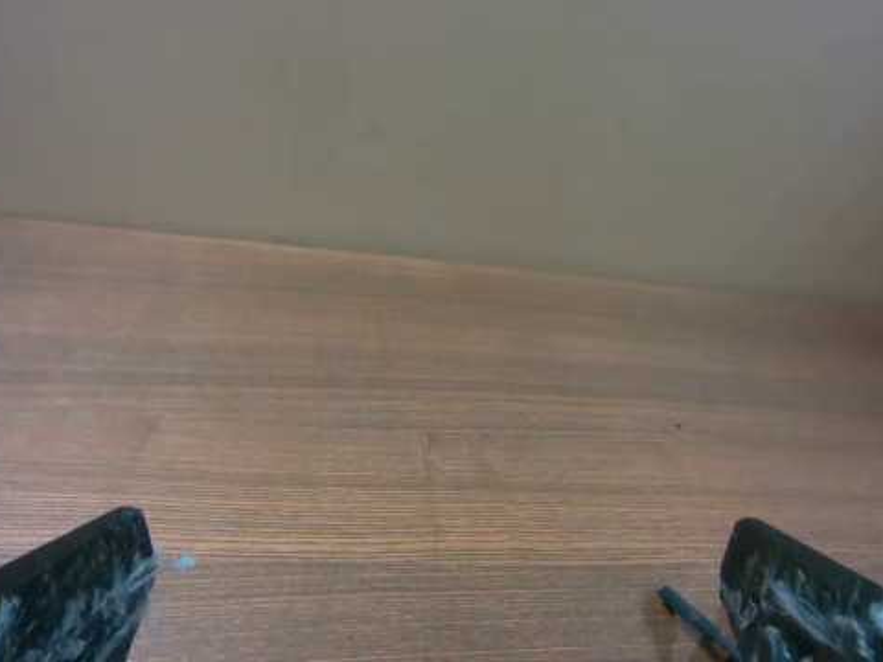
In the wrist view, the vertical jog that puts the tool tip in line with the small dark stub located at (688,618) is 18.5 cm down.
Ignoring sideways offset, the small dark stub located at (688,618) is ahead of the fingertips along the tool axis by 13.1 cm.
The lateral offset of the small dark stub located at (688,618) from the gripper fingertips is 12.1 cm to the right.
